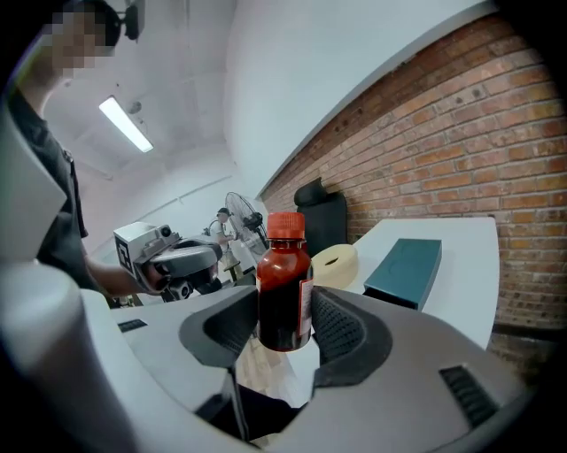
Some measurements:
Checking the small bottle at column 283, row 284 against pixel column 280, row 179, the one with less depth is the small bottle at column 283, row 284.
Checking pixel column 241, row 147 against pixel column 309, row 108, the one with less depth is pixel column 309, row 108.
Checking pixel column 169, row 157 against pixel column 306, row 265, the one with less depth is pixel column 306, row 265.
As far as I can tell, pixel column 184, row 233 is 2.53 m from the camera.
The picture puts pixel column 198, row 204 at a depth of 2.65 m.
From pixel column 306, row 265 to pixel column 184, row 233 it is 3.28 m.
